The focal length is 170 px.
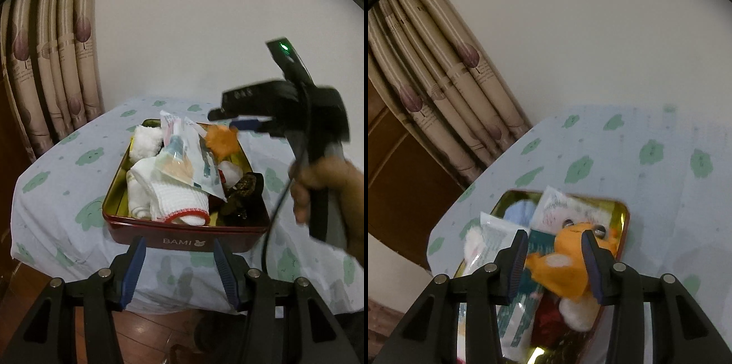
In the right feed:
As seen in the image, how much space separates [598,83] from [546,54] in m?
0.179

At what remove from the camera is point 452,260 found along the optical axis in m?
0.262

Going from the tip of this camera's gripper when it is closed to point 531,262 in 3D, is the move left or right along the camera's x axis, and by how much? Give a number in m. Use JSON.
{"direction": "left", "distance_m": 0.019}

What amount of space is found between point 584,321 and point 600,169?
0.748ft

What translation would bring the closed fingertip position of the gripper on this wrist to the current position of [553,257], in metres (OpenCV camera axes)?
(-0.002, 0.014, -0.005)

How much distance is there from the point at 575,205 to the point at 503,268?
0.380ft

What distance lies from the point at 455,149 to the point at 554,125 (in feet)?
1.407

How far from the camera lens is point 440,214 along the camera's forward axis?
2.583 ft

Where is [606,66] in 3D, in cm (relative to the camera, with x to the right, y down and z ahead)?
(13.5, -28.5, 33.5)

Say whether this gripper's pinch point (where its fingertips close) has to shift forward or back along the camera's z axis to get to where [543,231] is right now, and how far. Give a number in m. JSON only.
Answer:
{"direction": "forward", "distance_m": 0.038}

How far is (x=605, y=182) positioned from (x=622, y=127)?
152 millimetres

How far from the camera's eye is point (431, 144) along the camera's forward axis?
0.567 m

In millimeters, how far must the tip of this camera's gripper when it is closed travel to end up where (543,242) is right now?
33

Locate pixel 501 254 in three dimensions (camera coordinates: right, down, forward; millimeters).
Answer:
(-27, 40, 86)

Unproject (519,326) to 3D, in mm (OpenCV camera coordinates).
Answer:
(-27, 120, 106)

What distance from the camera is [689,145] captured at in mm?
220

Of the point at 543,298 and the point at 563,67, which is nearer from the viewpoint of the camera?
the point at 543,298

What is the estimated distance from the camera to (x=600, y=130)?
0.353 m

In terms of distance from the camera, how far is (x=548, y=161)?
1.177ft

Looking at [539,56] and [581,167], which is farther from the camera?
[539,56]

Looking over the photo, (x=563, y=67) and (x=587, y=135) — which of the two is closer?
(x=587, y=135)

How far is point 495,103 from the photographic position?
665 mm

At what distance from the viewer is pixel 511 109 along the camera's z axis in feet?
2.304

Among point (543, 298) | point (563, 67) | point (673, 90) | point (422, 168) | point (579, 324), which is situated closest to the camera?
point (579, 324)

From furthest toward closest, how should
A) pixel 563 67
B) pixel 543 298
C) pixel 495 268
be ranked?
pixel 563 67
pixel 543 298
pixel 495 268

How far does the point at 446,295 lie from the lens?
2.05 inches

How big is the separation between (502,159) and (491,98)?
0.384 metres
